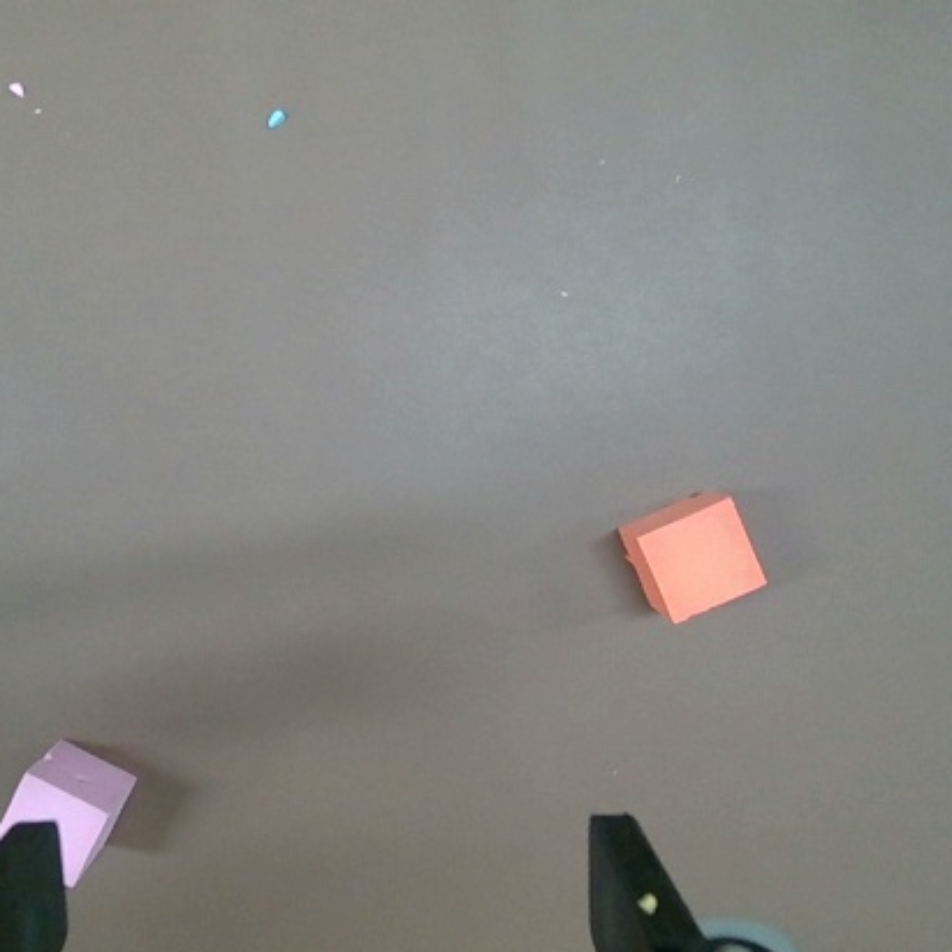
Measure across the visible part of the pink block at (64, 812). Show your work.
Actual size ≈ 6.6 cm
Edge pixels: (17, 787), (107, 835)
Size in the image = √((107 − 17)² + (835 − 787)²) = 102 px
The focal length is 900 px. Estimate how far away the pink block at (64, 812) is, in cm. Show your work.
Depth = focal length × actual size ÷ size in the image = 900 × 6.6 ÷ 102 = 58.2 cm
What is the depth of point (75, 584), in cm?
62.8
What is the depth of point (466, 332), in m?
0.594
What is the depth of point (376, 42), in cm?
57.8
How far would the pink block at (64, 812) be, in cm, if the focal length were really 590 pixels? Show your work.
Depth = focal length × actual size ÷ size in the image = 590 × 6.6 ÷ 102 = 38.2 cm
